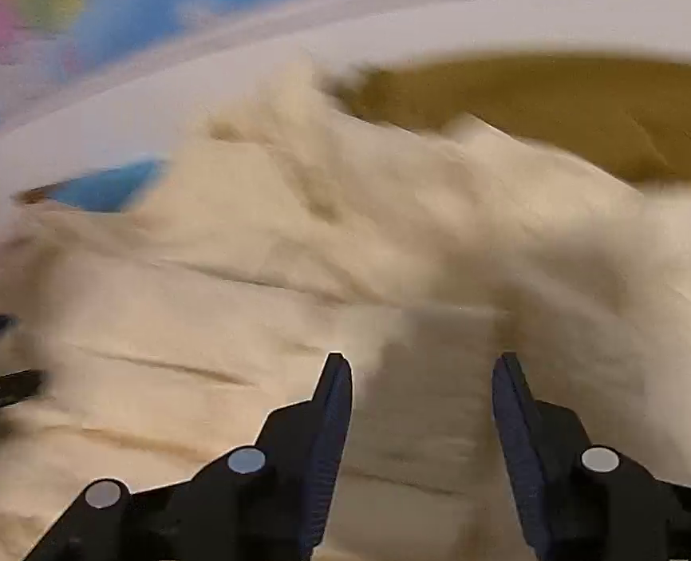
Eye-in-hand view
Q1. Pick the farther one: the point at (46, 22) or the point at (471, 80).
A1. the point at (46, 22)

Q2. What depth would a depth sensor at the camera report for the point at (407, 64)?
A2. ~304 mm

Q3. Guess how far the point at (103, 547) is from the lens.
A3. ~60 mm

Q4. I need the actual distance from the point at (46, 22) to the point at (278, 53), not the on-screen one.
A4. ~292 mm

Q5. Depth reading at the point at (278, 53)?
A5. ~361 mm

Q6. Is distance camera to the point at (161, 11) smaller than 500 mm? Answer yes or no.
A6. yes

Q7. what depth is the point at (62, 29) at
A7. ~404 mm

